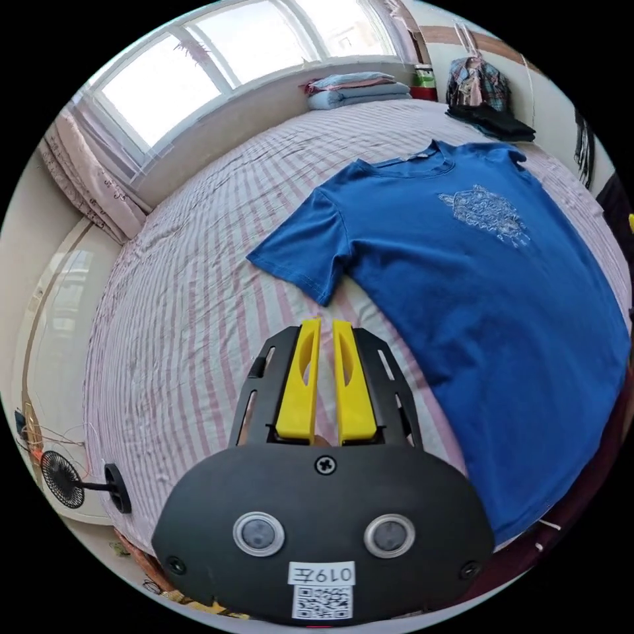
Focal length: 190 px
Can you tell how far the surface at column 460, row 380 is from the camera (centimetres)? 16.3 centimetres
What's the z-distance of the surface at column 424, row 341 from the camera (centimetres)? 19.4 centimetres
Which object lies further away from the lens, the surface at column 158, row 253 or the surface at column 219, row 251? the surface at column 158, row 253
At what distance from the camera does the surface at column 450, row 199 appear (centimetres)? 24.2 centimetres
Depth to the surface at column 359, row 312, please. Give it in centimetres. 24.1 centimetres
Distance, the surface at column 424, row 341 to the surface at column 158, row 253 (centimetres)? 97.1 centimetres
